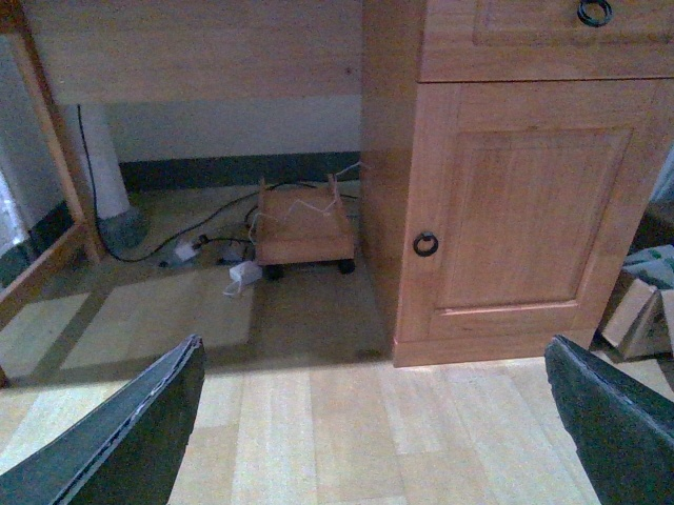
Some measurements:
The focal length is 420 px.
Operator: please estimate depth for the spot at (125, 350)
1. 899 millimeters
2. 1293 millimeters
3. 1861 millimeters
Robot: 1.
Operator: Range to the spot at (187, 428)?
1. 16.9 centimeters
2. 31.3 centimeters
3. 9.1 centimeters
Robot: 3.
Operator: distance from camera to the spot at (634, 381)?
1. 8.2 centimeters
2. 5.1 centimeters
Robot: 1.
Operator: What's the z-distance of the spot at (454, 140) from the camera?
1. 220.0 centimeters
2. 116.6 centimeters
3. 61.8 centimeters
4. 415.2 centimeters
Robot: 3.
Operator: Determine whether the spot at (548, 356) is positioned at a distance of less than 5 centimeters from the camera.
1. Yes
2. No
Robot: 2.
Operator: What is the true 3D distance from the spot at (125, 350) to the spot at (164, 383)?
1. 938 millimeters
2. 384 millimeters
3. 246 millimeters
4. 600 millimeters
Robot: 1.
